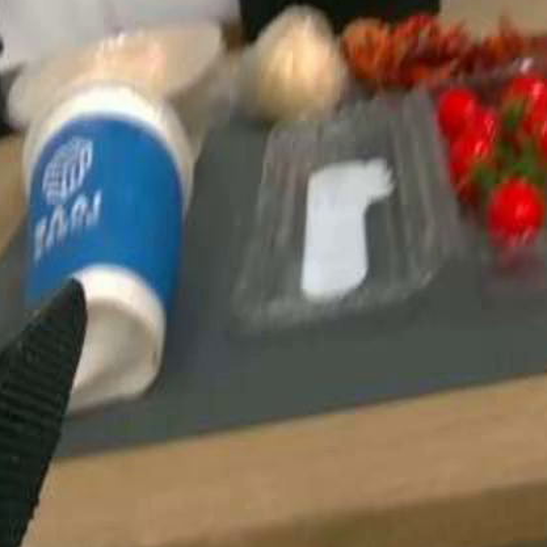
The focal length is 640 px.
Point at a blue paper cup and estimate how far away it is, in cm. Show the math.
Pixel: (106, 160)
Opposite edges: (28, 248), (180, 245)
Size in pixels = √((180 − 28)² + (248 − 245)²) = 152 px
Actual size ≈ 7.0 cm
Distance from the camera = focal length × actual size ÷ size in pixels = 640 × 7.0 ÷ 152 = 29.5 cm
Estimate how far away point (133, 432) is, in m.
0.270
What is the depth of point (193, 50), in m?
0.502
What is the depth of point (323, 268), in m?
0.332
